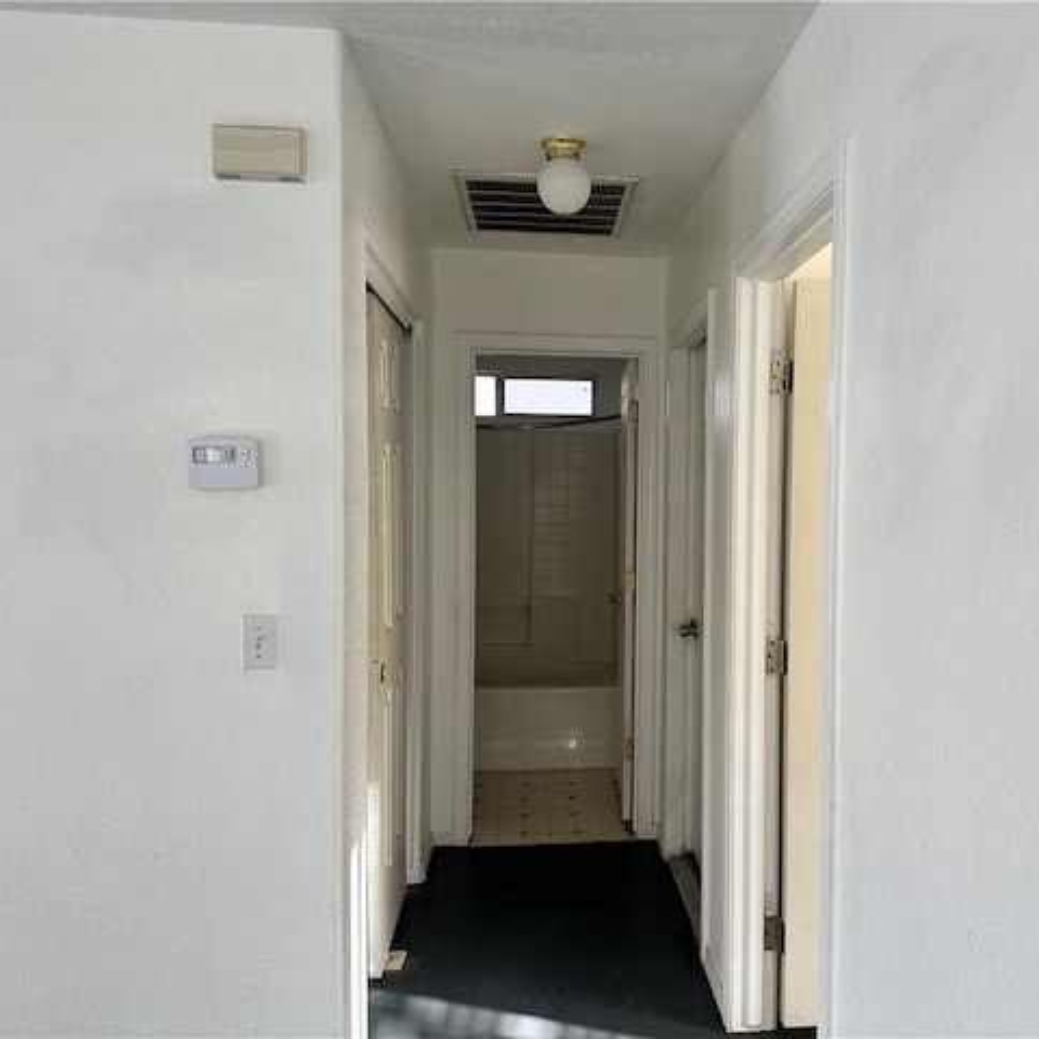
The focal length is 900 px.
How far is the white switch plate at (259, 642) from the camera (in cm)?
173.1
